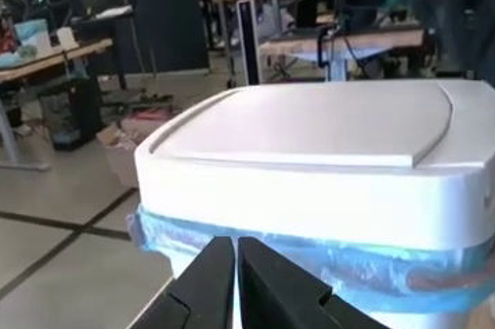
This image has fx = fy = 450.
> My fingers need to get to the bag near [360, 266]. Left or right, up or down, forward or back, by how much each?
Roughly 2.7 inches right, 2.3 inches down and 3.7 inches forward.
